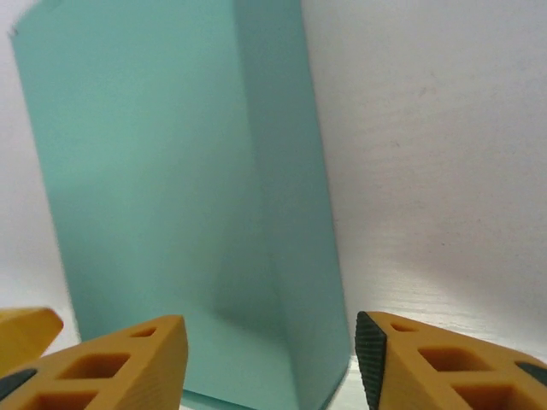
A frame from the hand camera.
Question: is point (191, 319) behind point (261, 166) depth-wise
True or false?
Answer: True

Question: Is point (180, 83) less than 7.4 inches out from the lens? True or false?
Answer: True

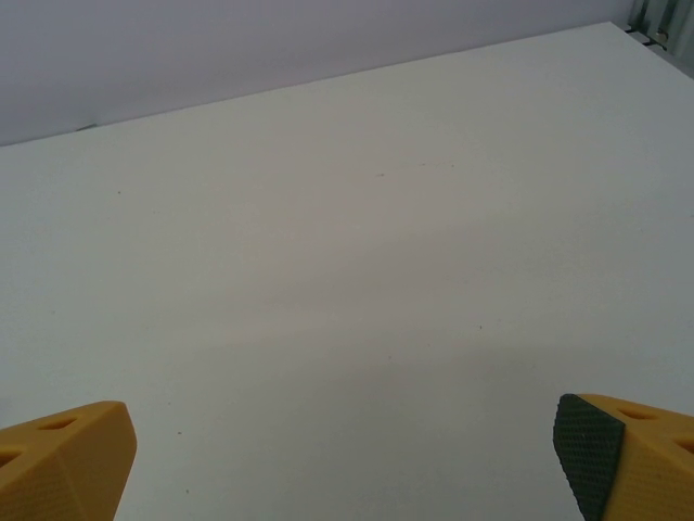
Question: is point (326, 89) behind point (194, 302) depth-wise
True or false?
Answer: True

Question: Is point (376, 329) less than 4 inches out from the lens? True or false?
Answer: False

